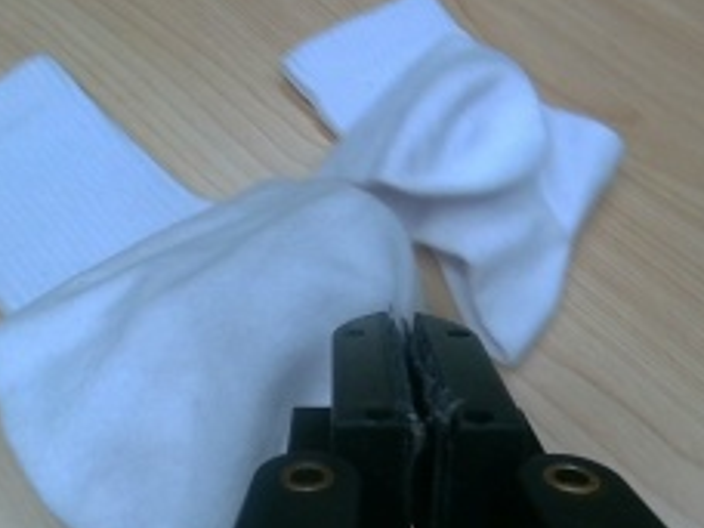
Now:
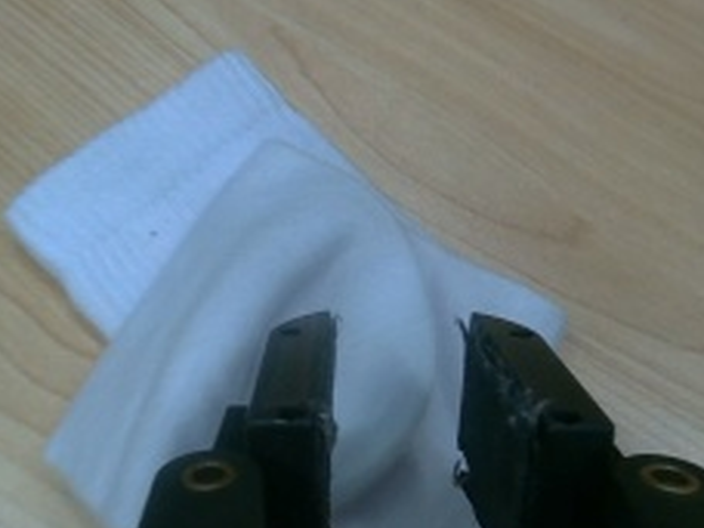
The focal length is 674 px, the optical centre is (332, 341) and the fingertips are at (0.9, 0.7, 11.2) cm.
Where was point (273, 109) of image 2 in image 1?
[445, 24]
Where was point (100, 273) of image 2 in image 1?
[337, 100]
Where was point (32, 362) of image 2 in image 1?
[288, 147]
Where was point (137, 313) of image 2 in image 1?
[358, 124]
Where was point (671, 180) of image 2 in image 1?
[697, 96]
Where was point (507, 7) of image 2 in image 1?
out of view
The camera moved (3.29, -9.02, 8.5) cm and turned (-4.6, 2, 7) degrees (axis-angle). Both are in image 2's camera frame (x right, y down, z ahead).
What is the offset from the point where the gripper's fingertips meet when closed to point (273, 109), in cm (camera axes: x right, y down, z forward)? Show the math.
In image 1: (445, 24)
Lens distortion: small
Without the rotation = (445, 24) rotated by (4.6, -2, -7) degrees = (381, -54)
Shift in y = -54 − 109 = -163 px
Pixels from centre = -54 − 341 = -395 px
Depth = (focal length × move down − pixels from centre × move ahead) / shift = (674 × (-9.02) − (-395) × 8.5) / (-163) = (-6079.48 − (-3357.5)) / (-163) = -2721.98 / (-163) = 16.7 cm
Right of the camera = (x − centre x) × depth / focal length = (273 − 332) × 16.7 / 674 = -1.5 cm
Down from the camera = (y − centre y) × depth / focal length = (109 − 341) × 16.7 / 674 = -5.7 cm
Offset = (right, down, depth) − fingertips = (-1.5, -5.7, 16.7) − (0.9, 0.7, 11.2) = (-2.4, -6.4, 5.5) cm
Between the fingers? no
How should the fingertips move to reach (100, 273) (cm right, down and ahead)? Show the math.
In image 1: (337, 100)
Lens distortion: small
Without the rotation = (337, 100) rotated by (4.6, -2, -7) degrees = (279, 40)
Shift in y = 40 − 273 = -233 px
Pixels from centre = 40 − 341 = -301 px
Depth = (focal length × move down − pixels from centre × move ahead) / shift = (674 × (-9.02) − (-301) × 8.5) / (-233) = (-6079.48 − (-2558.5)) / (-233) = -3520.98 / (-233) = 15.1 cm
Right of the camera = (x − centre x) × depth / focal length = (100 − 332) × 15.1 / 674 = -5.2 cm
Down from the camera = (y − centre y) × depth / focal length = (273 − 341) × 15.1 / 674 = -1.5 cm
Offset = (right, down, depth) − fingertips = (-5.2, -1.5, 15.1) − (0.9, 0.7, 11.2) = (-6.1, -2.2, 3.9) cm
Between the fingers? no
